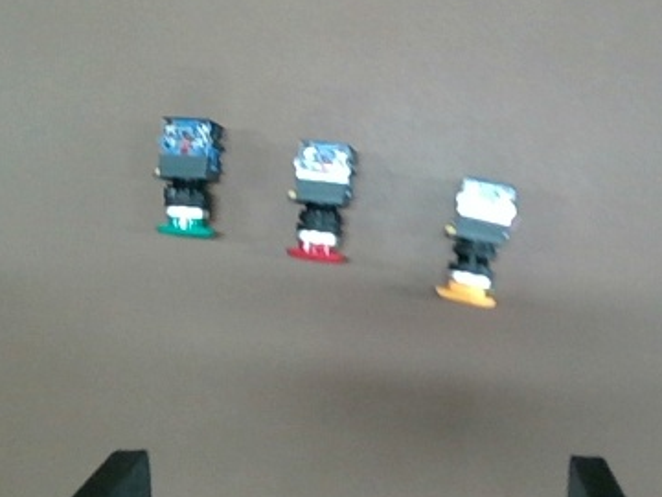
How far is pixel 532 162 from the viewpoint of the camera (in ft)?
1.53

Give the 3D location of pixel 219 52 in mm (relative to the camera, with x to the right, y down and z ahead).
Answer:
(-76, -136, 499)

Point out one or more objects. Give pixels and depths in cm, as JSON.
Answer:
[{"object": "buttons", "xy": [317, 221], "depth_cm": 46.9}]

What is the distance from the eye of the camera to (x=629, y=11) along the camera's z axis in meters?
0.45

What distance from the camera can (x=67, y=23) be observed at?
517 millimetres

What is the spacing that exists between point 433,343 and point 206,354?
158 mm

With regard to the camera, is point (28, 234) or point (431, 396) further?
point (28, 234)

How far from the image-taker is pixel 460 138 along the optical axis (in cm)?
47.3

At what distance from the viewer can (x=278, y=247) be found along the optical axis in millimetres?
500

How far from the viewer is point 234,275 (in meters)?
0.51

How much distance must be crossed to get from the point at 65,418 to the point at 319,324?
19.6cm

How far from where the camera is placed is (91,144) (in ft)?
1.70

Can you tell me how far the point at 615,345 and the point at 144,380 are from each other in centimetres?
32.7

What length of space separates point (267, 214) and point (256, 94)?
8.3 cm

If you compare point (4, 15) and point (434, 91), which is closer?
point (434, 91)

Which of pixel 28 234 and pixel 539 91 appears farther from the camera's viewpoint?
pixel 28 234

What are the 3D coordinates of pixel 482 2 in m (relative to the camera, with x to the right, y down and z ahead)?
(0.102, -0.166, 0.465)

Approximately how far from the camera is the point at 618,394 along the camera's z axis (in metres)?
0.47
